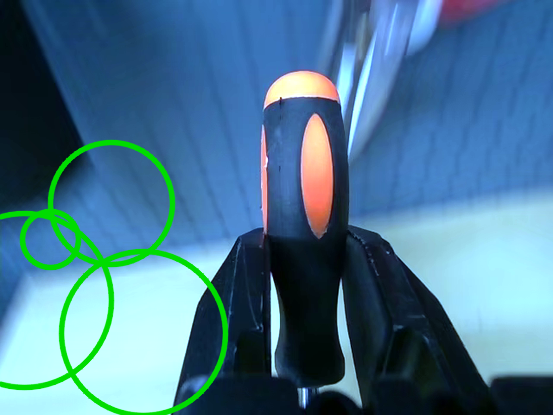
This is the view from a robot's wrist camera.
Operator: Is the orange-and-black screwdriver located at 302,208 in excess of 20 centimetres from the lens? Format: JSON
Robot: {"answer": false}
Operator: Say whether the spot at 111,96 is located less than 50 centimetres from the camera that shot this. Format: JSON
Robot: {"answer": true}
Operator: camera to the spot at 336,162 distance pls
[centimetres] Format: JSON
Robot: {"answer_cm": 8.8}
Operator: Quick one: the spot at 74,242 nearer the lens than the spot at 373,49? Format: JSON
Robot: {"answer": false}
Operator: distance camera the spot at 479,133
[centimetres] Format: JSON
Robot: {"answer_cm": 24.6}
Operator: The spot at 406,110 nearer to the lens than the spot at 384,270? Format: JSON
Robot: {"answer": false}
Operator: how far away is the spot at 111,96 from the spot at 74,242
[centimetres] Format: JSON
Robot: {"answer_cm": 16.6}
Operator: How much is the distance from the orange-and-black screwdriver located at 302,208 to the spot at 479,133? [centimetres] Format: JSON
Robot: {"answer_cm": 22.0}
